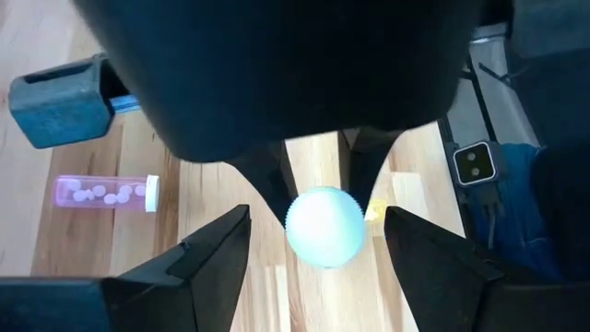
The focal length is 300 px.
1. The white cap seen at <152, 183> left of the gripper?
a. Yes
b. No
a. Yes
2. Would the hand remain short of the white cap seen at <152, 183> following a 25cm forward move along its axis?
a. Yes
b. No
b. No
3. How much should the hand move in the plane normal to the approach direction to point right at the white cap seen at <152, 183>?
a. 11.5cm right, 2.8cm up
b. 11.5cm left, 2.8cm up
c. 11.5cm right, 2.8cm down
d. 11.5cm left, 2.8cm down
d. 11.5cm left, 2.8cm down
